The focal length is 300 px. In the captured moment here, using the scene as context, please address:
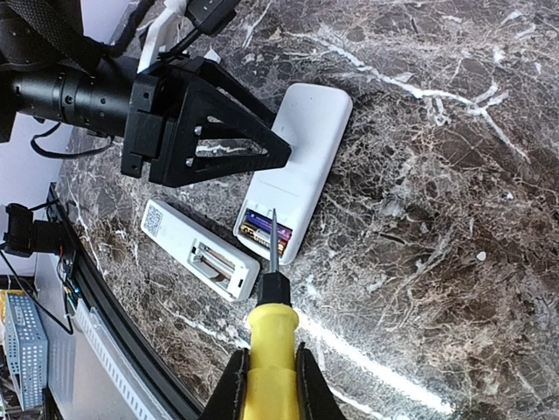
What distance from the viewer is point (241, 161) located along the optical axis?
184 mm

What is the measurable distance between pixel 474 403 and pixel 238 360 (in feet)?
0.55

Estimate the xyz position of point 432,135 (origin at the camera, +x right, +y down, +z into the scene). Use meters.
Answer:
(0.106, -0.049, 0.173)

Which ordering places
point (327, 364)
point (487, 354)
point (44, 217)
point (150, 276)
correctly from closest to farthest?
point (487, 354) < point (327, 364) < point (150, 276) < point (44, 217)

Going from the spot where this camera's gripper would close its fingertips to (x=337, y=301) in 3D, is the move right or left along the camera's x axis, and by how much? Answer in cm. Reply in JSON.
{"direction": "right", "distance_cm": 4.5}

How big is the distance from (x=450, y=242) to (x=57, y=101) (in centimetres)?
26.5

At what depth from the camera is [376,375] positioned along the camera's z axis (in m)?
0.17

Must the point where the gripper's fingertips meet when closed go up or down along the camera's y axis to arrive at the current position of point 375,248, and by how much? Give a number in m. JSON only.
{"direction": "up", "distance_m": 0.027}

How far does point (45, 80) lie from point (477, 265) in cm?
29.5

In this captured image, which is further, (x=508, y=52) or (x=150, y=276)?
(x=150, y=276)

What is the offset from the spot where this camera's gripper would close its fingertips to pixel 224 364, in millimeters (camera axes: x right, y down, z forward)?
(-42, 86, 149)

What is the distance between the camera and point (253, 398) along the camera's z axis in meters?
0.07

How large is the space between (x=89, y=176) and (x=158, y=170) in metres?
0.38

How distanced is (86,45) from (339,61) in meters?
0.19

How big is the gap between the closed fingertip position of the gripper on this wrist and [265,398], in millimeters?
29

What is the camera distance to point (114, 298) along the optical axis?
356 mm

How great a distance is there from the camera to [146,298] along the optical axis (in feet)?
1.03

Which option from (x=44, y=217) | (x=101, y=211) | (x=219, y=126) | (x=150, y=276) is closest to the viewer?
(x=219, y=126)

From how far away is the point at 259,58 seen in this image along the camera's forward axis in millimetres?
265

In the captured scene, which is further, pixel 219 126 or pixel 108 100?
pixel 219 126

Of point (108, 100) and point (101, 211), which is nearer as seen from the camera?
point (108, 100)

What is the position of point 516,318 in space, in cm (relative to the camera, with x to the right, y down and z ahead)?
(14.7, 6.5, 12.9)

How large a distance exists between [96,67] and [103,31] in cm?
56.4

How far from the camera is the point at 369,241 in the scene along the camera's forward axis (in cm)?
18.9

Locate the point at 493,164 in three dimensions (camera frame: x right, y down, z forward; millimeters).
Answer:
(138, -29, 149)

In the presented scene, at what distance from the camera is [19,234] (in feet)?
1.27

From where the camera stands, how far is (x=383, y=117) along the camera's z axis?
0.633ft
